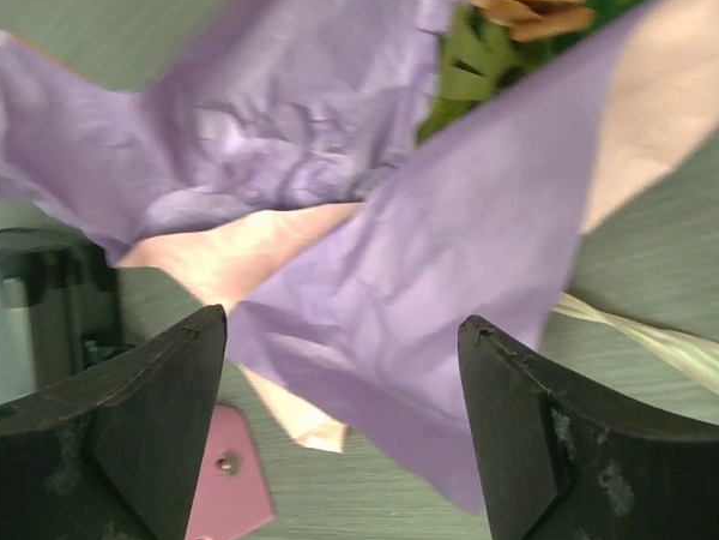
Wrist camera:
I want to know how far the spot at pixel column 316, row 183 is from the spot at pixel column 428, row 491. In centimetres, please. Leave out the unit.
22.7
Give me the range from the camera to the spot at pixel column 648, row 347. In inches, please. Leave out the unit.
10.6
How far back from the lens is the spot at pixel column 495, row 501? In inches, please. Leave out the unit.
4.5
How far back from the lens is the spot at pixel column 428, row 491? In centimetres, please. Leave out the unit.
36.5
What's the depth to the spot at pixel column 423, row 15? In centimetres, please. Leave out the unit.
30.6
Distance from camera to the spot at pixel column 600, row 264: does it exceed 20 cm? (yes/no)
Yes.
